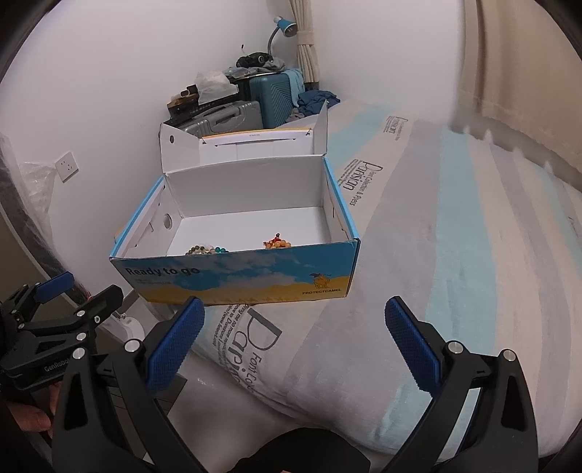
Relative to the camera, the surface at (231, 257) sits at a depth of 242 mm.
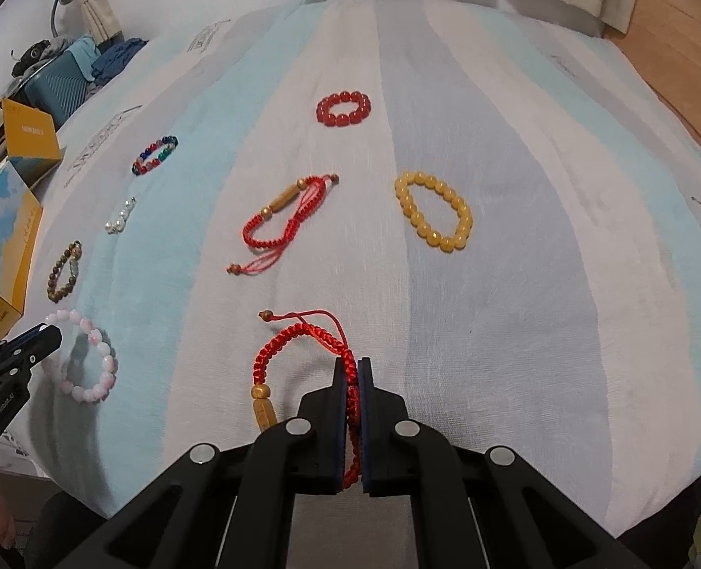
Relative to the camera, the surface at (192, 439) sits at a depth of 146 mm.
